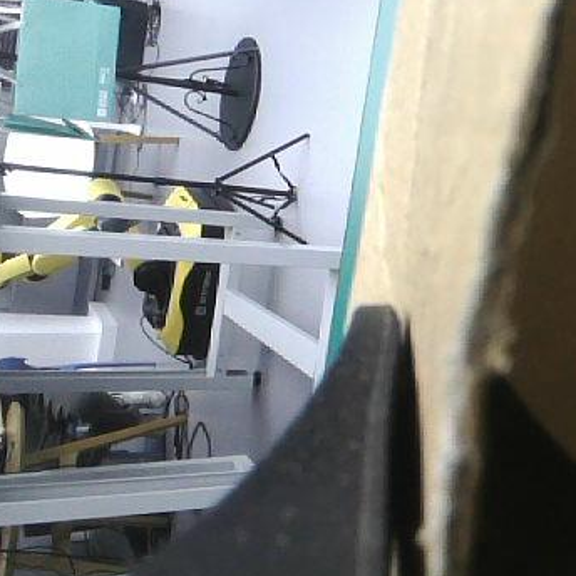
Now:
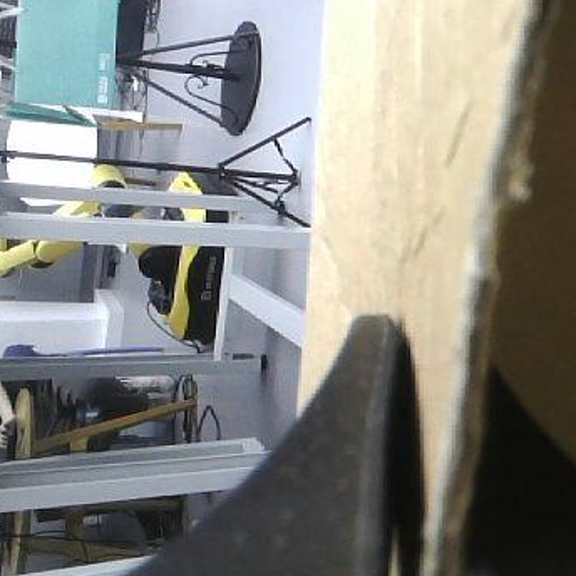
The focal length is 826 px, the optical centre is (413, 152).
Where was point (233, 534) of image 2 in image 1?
on the gripper
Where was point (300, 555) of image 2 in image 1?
on the gripper
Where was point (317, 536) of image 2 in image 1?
on the gripper
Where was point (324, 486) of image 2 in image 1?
on the gripper
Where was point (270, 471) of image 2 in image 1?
on the gripper
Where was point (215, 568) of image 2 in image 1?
on the gripper
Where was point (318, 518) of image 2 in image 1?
on the gripper
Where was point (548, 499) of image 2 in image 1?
on the gripper
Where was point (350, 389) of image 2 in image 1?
on the gripper
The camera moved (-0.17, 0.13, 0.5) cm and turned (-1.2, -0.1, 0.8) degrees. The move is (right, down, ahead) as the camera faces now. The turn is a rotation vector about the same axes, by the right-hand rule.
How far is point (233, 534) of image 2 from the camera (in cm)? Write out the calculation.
Match in image 1: it moves with the camera, so can't triangulate
Depth ~ 6.6 cm
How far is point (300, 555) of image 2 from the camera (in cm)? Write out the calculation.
Match in image 1: it moves with the camera, so can't triangulate
Depth ~ 6.3 cm
